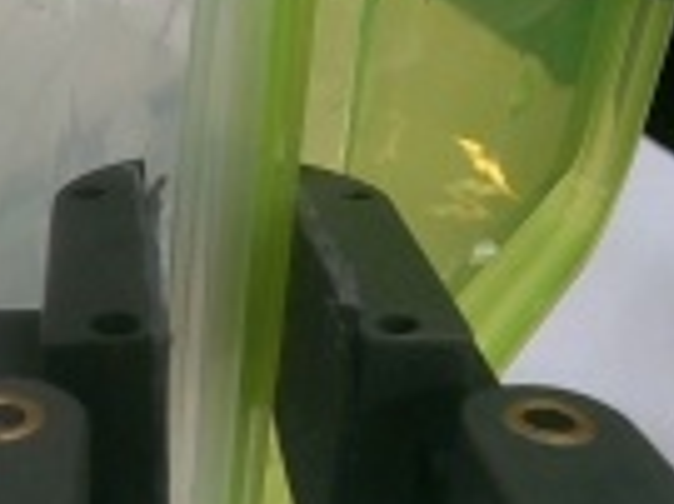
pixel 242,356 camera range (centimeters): 10.5
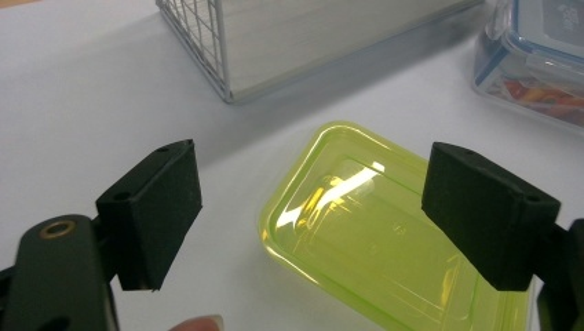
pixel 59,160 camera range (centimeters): 22.8
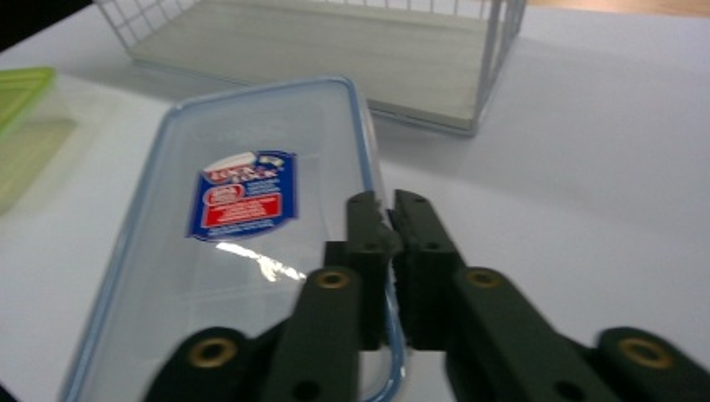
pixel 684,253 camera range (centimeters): 20.2
